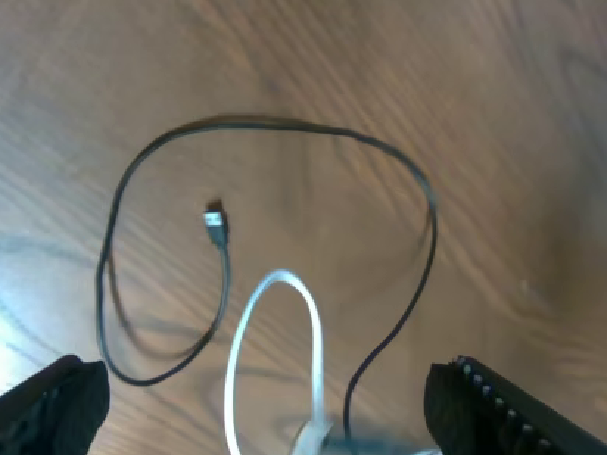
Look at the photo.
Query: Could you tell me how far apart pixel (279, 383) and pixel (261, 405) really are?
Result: 26 millimetres
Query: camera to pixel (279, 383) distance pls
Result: 446 millimetres
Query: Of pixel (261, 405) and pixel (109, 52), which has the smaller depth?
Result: pixel (109, 52)
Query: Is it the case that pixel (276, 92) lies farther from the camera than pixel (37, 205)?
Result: yes
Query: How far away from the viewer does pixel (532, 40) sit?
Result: 482 millimetres
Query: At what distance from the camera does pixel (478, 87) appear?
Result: 465 millimetres
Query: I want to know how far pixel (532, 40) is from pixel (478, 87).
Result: 80 millimetres
